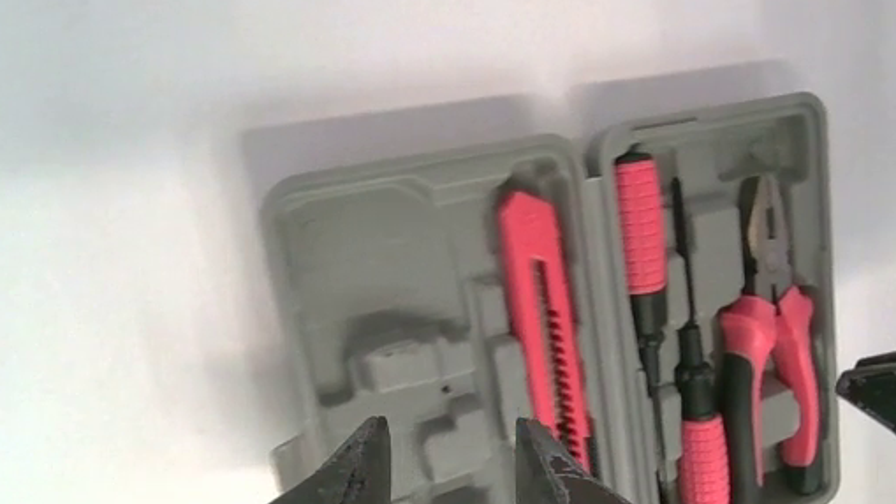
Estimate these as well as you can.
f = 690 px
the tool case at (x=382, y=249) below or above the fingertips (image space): above
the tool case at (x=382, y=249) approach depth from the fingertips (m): 0.110
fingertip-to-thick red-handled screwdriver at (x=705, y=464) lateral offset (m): right by 0.113
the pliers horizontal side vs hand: right
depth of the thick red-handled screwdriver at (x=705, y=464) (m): 0.309
